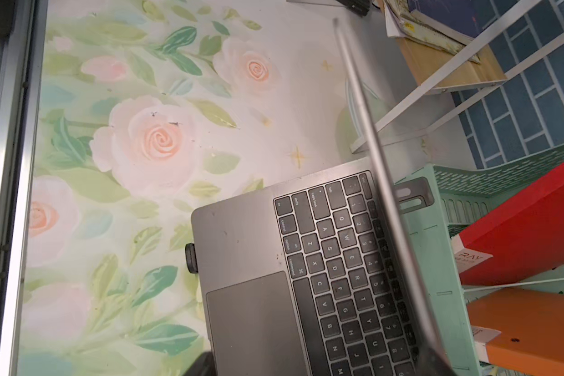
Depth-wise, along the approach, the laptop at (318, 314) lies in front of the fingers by 147 mm.
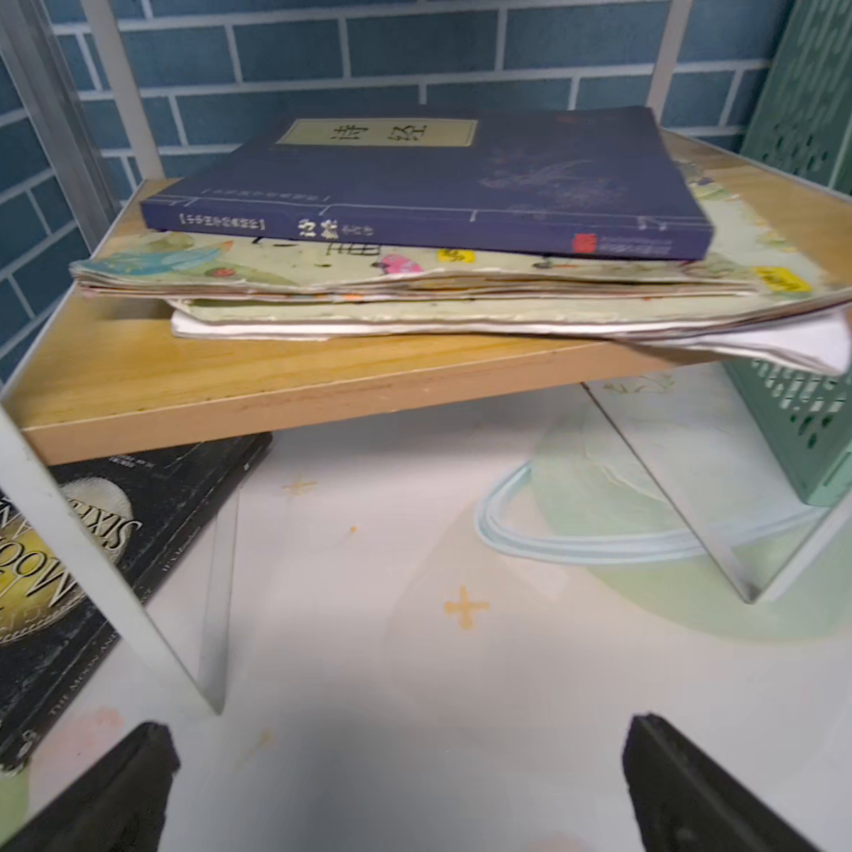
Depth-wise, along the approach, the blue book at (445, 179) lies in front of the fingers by 133 mm.
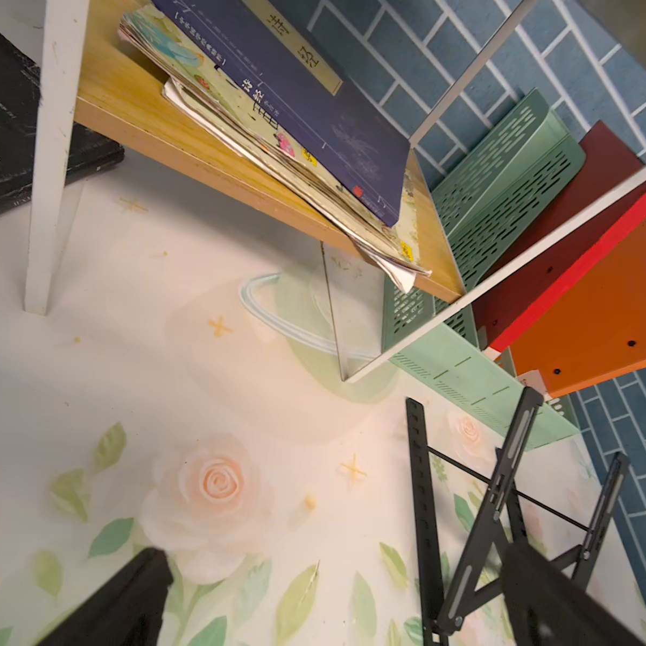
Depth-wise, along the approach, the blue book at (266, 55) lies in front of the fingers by 226 mm.
